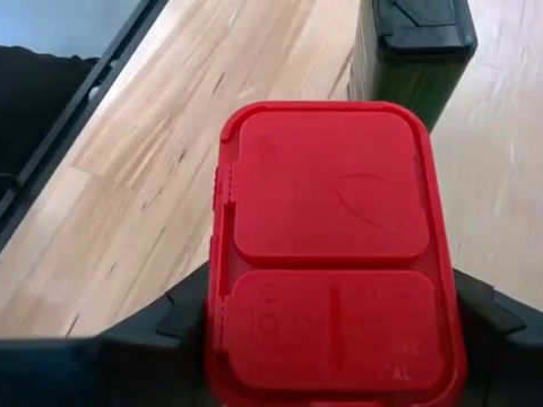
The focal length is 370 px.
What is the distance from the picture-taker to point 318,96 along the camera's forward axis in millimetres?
209

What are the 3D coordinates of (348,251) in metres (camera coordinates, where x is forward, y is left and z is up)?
(0.070, -0.015, -0.009)

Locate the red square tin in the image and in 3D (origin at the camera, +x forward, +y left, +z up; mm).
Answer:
(330, 254), at (70, -11, -10)

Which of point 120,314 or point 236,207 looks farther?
point 120,314

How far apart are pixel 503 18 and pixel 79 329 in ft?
0.96

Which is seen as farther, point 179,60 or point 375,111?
point 179,60

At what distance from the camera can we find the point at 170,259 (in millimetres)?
184

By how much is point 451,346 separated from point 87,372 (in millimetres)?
58

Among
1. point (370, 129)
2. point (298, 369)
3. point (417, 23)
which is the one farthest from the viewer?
point (417, 23)

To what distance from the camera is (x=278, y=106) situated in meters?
0.09

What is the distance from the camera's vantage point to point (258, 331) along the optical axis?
0.213ft

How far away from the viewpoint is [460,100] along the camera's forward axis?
0.654ft

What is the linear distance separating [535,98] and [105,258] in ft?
0.80

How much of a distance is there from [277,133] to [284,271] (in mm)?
31

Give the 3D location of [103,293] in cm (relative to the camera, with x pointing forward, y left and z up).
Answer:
(18.1, 8.2, -4.4)

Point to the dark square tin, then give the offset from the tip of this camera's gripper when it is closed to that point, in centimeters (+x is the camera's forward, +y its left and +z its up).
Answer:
(411, 51), offset (0.3, -3.0, 6.5)

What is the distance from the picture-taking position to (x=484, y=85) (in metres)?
0.20

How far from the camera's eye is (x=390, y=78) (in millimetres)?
120

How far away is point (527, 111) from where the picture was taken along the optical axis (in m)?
0.19
